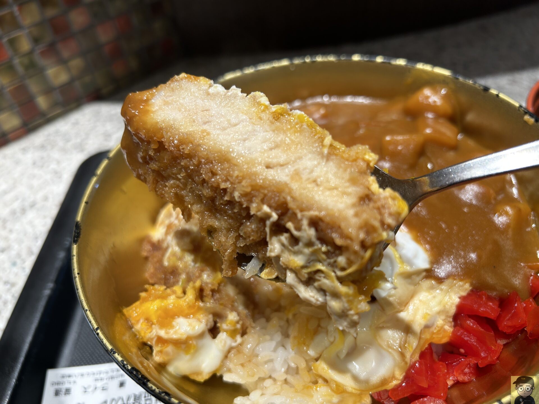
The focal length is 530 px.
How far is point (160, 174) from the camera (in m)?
0.135
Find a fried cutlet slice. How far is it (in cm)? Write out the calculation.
Pixel: (266, 188)
Endpoints: (128, 95), (378, 274)
Size in pixels = √((378 - 128)² + (274 - 95)²) = 307 px
Real size ≈ 7.0 cm
Depth = focal length · real size / size in pixels = 530 · 7.0 / 307 = 12.1 cm
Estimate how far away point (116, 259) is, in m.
0.154
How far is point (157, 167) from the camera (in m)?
0.132
